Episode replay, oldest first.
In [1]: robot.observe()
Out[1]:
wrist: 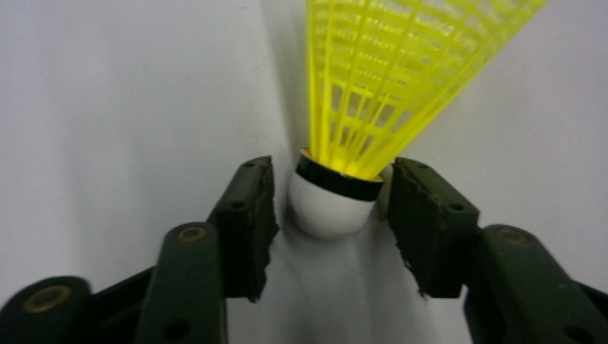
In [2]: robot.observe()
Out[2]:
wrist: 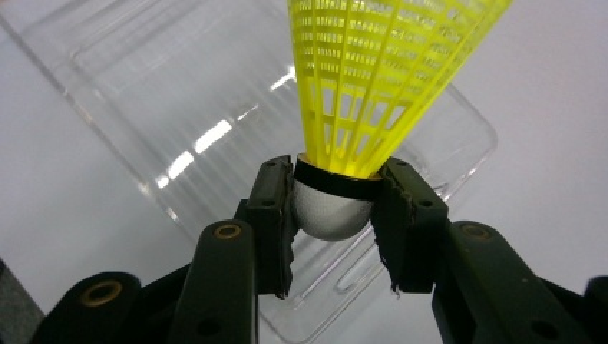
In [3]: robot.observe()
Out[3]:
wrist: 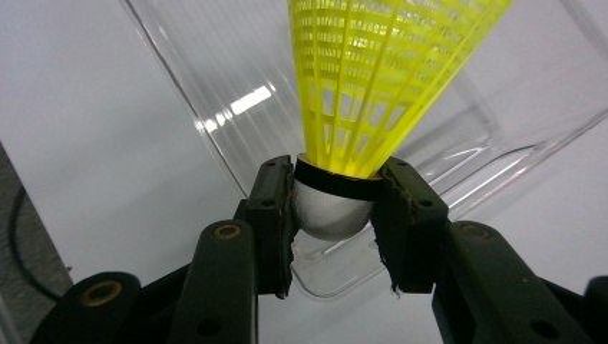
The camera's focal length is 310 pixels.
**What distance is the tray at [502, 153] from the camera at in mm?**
Approximately 200 mm.

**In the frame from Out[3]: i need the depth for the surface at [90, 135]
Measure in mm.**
188 mm from the camera.

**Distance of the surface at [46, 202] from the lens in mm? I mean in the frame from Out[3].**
Maybe 183 mm.

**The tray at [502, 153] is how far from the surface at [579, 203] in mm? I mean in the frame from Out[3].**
Best guess: 59 mm.

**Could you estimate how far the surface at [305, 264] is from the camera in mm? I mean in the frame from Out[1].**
The surface at [305, 264] sits about 108 mm away.

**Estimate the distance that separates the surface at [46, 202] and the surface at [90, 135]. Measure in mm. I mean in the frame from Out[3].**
46 mm or so.

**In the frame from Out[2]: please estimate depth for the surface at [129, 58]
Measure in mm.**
It's 237 mm away.

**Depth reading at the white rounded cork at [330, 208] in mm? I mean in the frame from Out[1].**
85 mm.

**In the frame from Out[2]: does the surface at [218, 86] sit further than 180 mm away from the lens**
yes

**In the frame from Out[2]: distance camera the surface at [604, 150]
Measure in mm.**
It's 263 mm away.

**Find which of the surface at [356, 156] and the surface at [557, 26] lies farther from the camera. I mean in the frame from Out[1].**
The surface at [557, 26] is further away.

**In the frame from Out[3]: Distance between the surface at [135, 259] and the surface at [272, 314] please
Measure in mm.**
~86 mm

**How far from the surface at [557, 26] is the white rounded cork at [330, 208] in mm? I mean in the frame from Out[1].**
About 109 mm apart.

